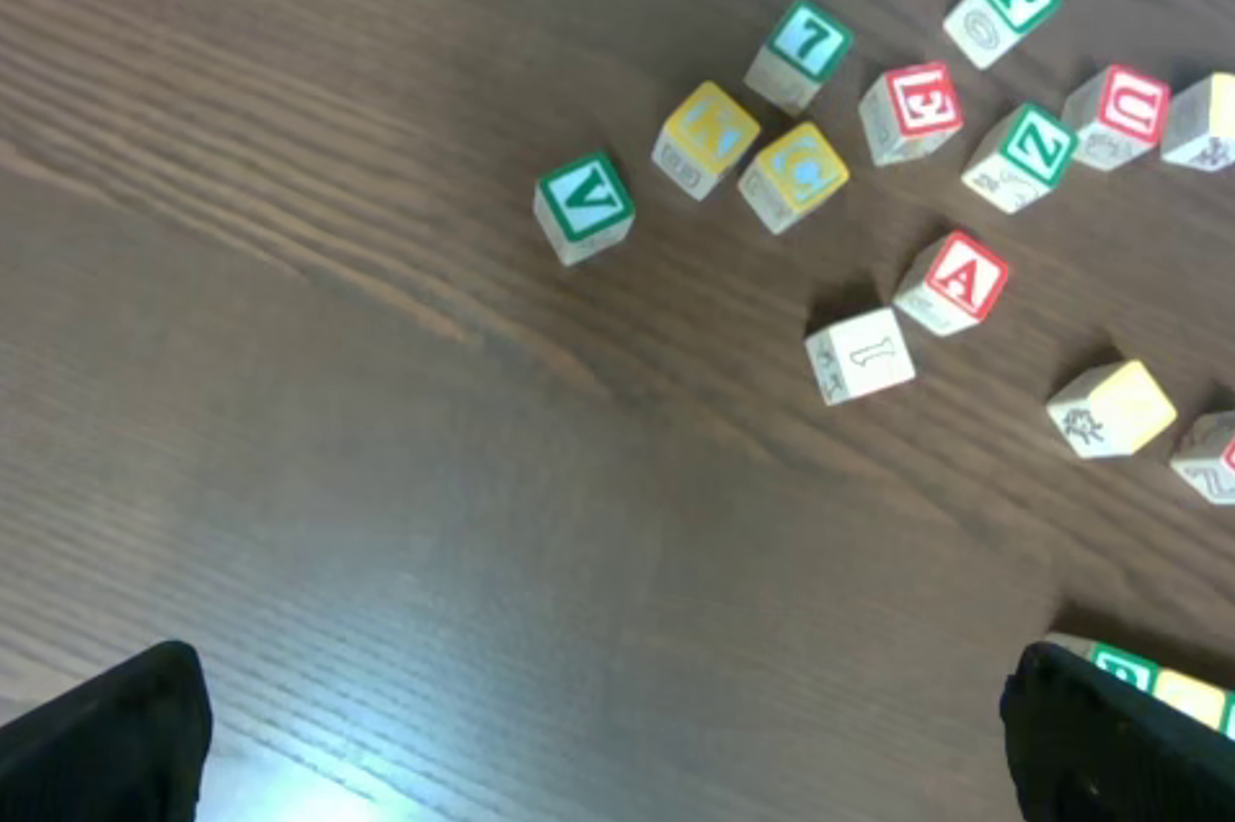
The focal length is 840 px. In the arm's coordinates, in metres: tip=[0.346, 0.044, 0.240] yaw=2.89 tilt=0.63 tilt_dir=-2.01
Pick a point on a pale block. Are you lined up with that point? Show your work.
Pale block: pixel (1114, 412)
Spot straight below the gripper: (513, 577)
Gap right in the picture: about 0.245 m
Gap up in the picture: about 0.069 m
Picture right, in the arm's axes = (cos(yaw), sin(yaw)) = (cos(2.89), sin(2.89)) = (-0.969, 0.249)
Picture up, in the arm's axes = (-sin(yaw), cos(yaw)) = (-0.249, -0.969)
Move = gap right * picture right + gap up * picture up = 0.245 * (-0.969, 0.249) + 0.069 * (-0.249, -0.969) = (-0.255, -0.006) m
New position = tip + move = (0.346, 0.044) + (-0.255, -0.006) = (0.091, 0.038) m
Distance to move = sqrt((-0.255)^2 + (-0.006)^2) = 0.255 m
Lined up (within 0.02 m)? 0.255 >= 0.02, so no
